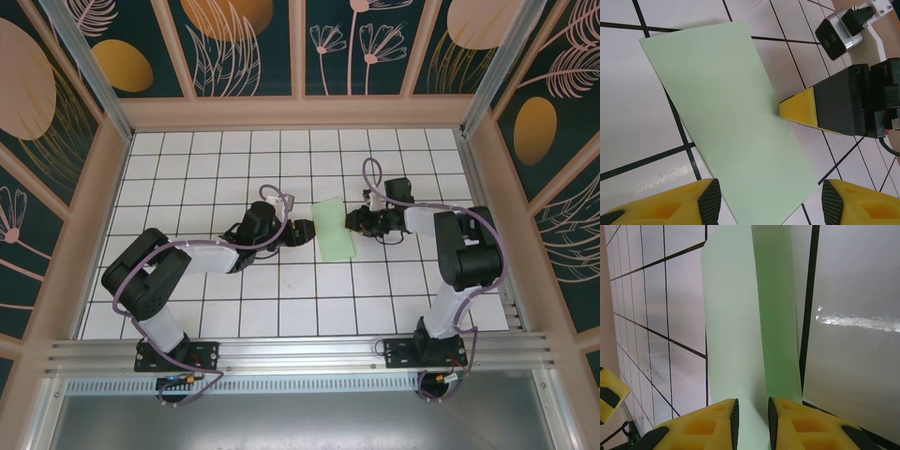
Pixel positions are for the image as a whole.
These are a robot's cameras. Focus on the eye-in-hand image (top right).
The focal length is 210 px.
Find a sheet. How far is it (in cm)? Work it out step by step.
Location: (727, 116)
Edges: (690, 28), (790, 214)
Apparent span = sqrt((790 - 690)^2 + (214 - 28)^2) = 211 px
Actual span: about 20.9 cm
Depth = focal length * actual span / apparent span = 210 * 20.9 / 211 = 20.8 cm
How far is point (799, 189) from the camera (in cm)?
23.6
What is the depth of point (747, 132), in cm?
20.7
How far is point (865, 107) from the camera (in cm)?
18.5
